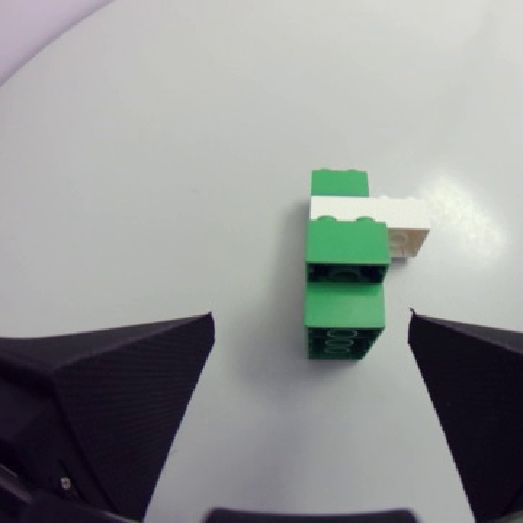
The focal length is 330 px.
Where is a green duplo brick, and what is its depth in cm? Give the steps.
Position in the image: (345, 305)
Edge pixels: (305, 321), (384, 321)
Apparent span = 384 - 305 = 79 px
Actual span ≈ 3.0 cm
Distance = focal length · actual span / apparent span = 330 · 3.0 / 79 = 12.5 cm
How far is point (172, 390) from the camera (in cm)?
7.8
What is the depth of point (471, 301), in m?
0.18
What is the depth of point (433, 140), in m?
0.23
